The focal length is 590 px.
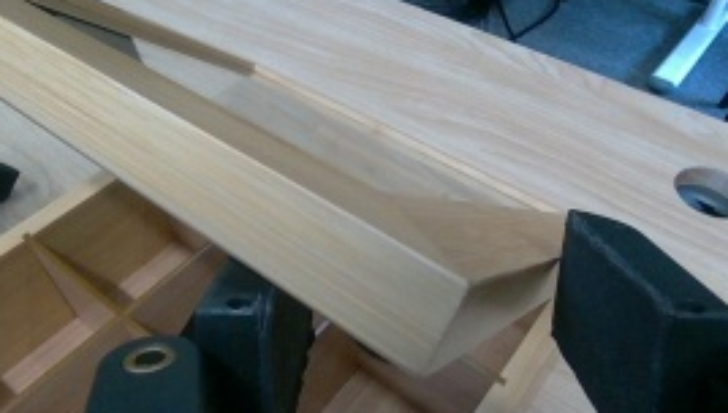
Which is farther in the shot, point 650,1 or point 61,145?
point 650,1

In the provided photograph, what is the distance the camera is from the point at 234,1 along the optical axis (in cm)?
57.3

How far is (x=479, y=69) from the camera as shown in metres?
0.495

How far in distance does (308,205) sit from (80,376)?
207 mm

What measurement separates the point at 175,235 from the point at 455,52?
289 mm

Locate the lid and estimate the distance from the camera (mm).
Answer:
[210,161], 82 mm

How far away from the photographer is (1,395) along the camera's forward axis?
0.289 meters

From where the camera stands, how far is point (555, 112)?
1.492ft

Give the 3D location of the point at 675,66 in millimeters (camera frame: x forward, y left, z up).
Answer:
(1476, -783, 351)

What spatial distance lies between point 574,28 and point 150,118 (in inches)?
69.93

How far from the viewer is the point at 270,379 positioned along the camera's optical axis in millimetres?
73

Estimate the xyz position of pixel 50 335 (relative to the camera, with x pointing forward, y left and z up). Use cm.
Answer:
(31.0, 16.5, -6.8)

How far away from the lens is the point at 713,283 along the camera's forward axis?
34.1 centimetres

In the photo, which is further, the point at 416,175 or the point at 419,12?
the point at 419,12

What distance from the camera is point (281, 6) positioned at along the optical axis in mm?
566

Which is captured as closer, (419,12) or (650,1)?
(419,12)

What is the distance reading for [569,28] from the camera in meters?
1.674

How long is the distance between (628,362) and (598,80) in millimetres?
456
